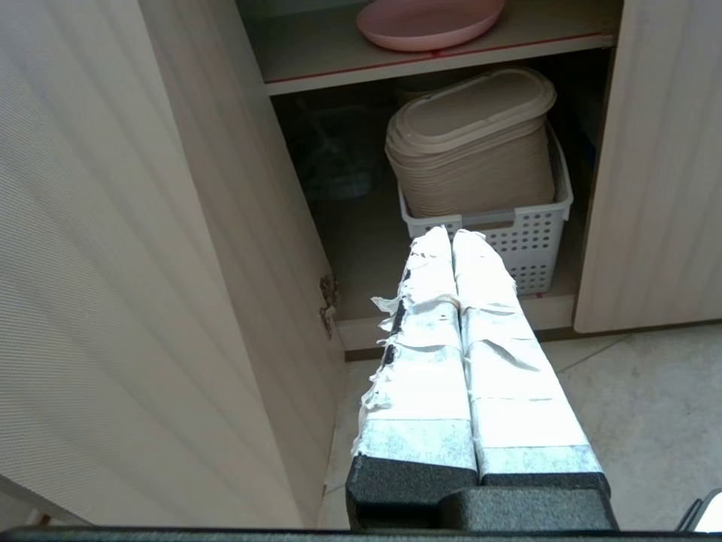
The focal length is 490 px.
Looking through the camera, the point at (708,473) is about 25 in away.
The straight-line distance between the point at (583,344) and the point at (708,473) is 10 in.
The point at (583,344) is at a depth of 32 in.
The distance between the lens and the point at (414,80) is 31 in.
